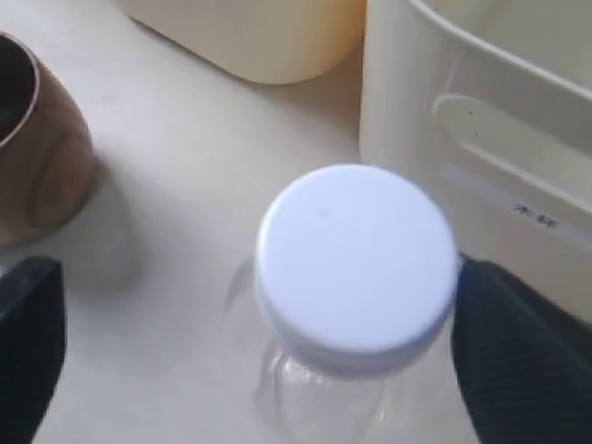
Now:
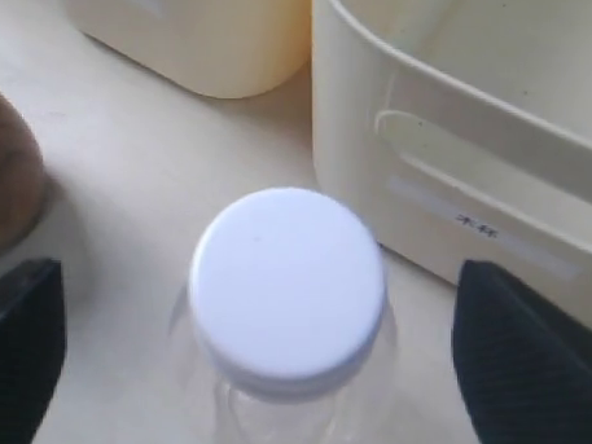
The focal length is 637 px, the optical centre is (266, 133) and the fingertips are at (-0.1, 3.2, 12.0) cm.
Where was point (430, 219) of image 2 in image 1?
[486, 208]
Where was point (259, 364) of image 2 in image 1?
[327, 337]
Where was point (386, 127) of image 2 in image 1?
[443, 113]
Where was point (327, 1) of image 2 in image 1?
out of view
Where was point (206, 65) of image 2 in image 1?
[253, 50]
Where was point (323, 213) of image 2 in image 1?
[389, 193]
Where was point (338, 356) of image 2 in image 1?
[409, 334]
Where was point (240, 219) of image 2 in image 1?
[307, 195]
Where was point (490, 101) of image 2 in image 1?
[560, 83]
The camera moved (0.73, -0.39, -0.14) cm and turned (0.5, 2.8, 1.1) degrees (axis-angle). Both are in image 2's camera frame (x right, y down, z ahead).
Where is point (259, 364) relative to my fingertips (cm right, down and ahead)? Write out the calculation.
Match in image 1: (327, 337)
Lens distortion: small
Corrected for the turn = (327, 337) rotated by (-0.5, -2.8, -1.1) degrees = (300, 341)
Parallax in x = 300 - 259 = 41 px
Pixels from centre = 300 - 266 = 34 px
Depth = (focal length * move right - pixels from centre * move ahead) / parallax = (637 * 0.73 - 34 * (-0.14)) / 41 = (465.01 - (-4.76)) / 41 = 469.77 / 41 = 11.5 cm
Right of the camera = (x - centre x) * depth / focal length = (259 - 266) * 11.5 / 637 = -0.1 cm
Down from the camera = (y - centre y) * depth / focal length = (364 - 133) * 11.5 / 637 = 4.2 cm
From the fingertips = (right, down, depth) - fingertips = (-0.1, 4.2, 11.5) - (-0.1, 3.2, 12.0) = (0.0, 1.0, -0.5) cm
Would the fingertips close on that exact spot? yes
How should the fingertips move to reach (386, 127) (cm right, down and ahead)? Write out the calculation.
Match in image 1: (443, 113)
Lens distortion: small
Corrected for the turn = (443, 113) rotated by (-0.5, -2.8, -1.1) degrees = (409, 116)
Parallax in x = 409 - 386 = 23 px
Pixels from centre = 409 - 266 = 143 px
Depth = (focal length * move right - pixels from centre * move ahead) / parallax = (637 * 0.73 - 143 * (-0.14)) / 23 = (465.01 - (-20.02)) / 23 = 485.03 / 23 = 21.1 cm
Right of the camera = (x - centre x) * depth / focal length = (386 - 266) * 21.1 / 637 = 4.0 cm
Down from the camera = (y - centre y) * depth / focal length = (127 - 133) * 21.1 / 637 = -0.2 cm
From the fingertips = (right, down, depth) - fingertips = (4.0, -0.2, 21.1) - (-0.1, 3.2, 12.0) = (4.1, -3.4, 9.1) cm
Would the fingertips close on that exact spot? no
